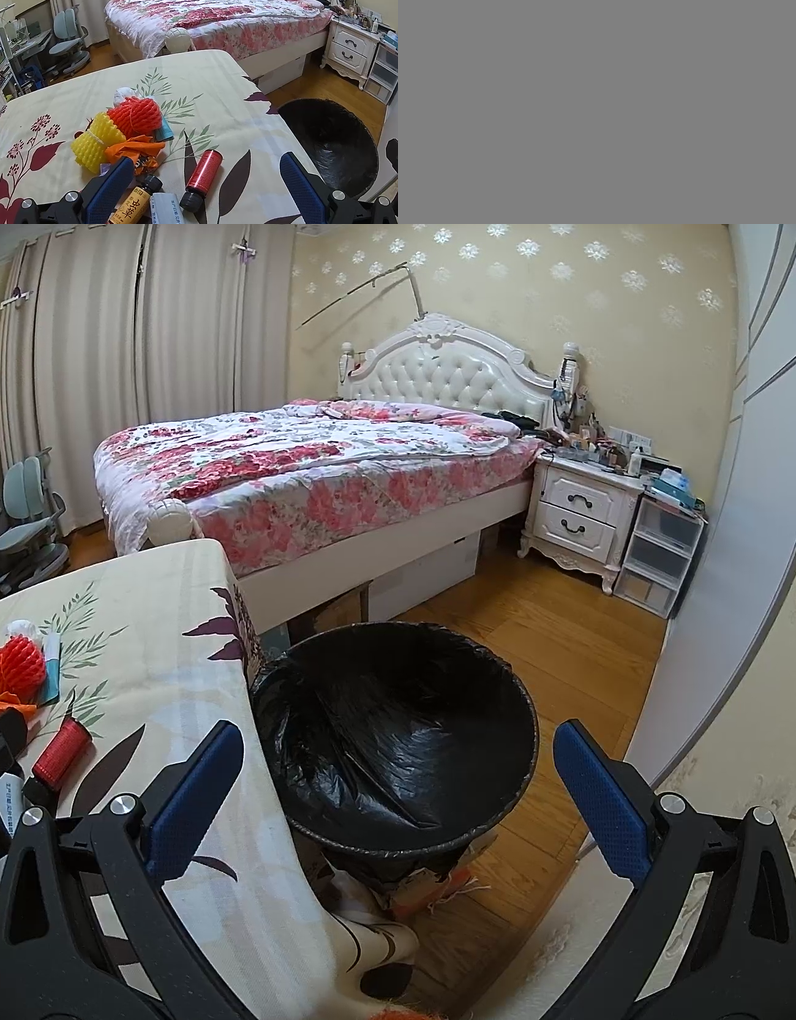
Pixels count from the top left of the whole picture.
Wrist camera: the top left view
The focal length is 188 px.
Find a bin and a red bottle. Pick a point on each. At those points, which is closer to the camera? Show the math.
Bin: at (329, 144), depth: about 41.3 cm
Red bottle: at (203, 179), depth: about 17.8 cm
Compare the depths: 17.8 < 41.3
Closer: red bottle
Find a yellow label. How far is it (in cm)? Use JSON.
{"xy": [135, 204], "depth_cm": 15.3}
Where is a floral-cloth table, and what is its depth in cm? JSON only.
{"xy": [234, 95], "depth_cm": 32.3}
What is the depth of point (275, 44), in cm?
104.5
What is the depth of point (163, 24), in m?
0.692
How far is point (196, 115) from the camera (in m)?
0.283
